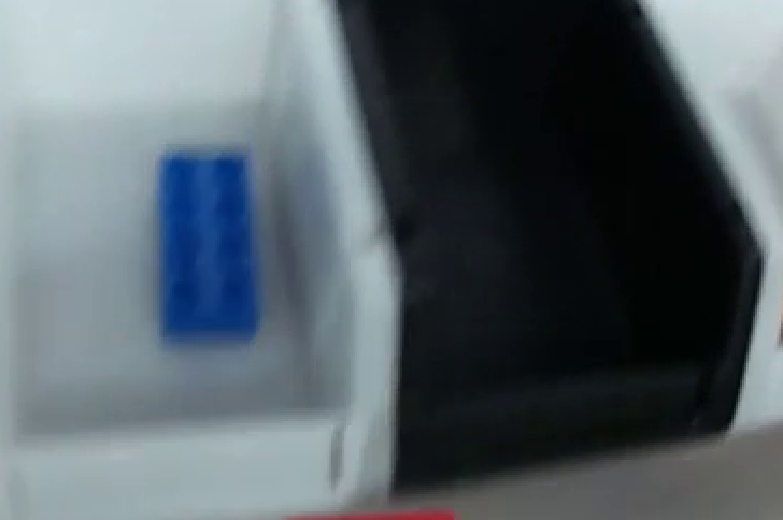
[request] If the blue lego at <209, 276> is the target, which direction of camera turn would worsen the aim, right or left?
[reply] Right.
[request] If this photo were mirrored side-to-side, on which side of centre would the black container at <579, 263> be: right or left?
[reply] Left.
